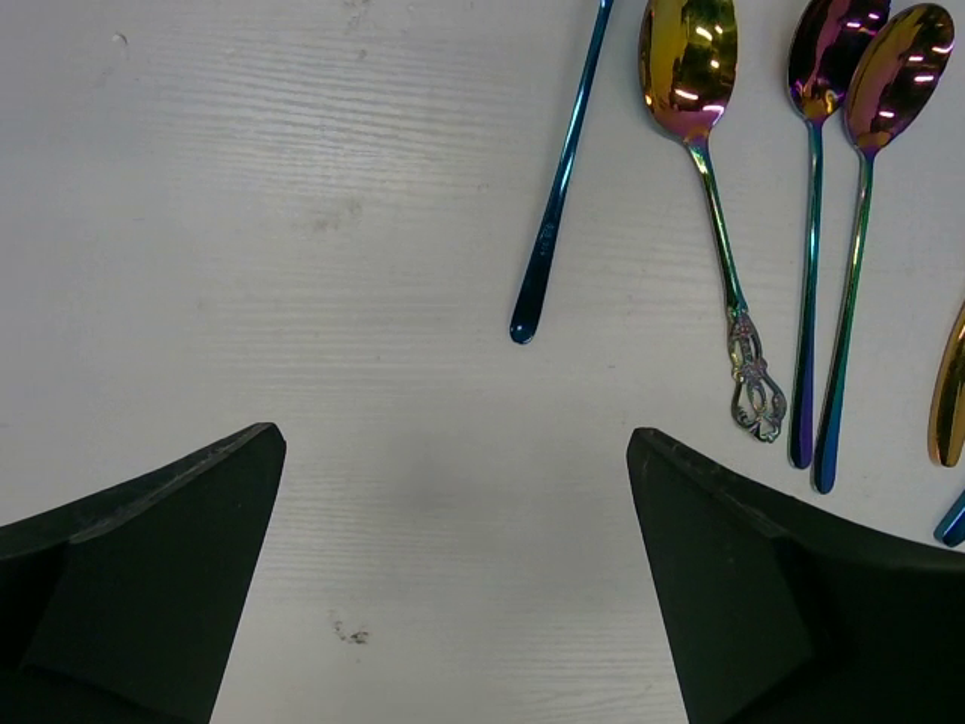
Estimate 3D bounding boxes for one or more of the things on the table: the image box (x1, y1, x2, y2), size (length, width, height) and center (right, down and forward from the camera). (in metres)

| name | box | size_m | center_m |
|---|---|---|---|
| iridescent metal spoon | [814, 5, 954, 493] | [0.201, 0.029, 0.027] | [0.166, -0.038, 0.253] |

